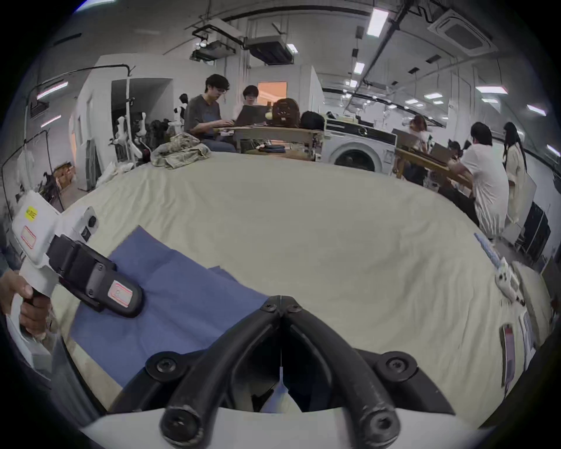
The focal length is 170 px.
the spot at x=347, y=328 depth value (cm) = 16.7
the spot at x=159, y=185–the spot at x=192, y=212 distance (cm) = 28.4
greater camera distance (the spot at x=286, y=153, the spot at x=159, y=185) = spot at x=286, y=153
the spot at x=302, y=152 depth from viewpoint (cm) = 180.9
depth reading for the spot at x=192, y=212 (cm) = 35.3
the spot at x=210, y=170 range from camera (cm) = 62.6
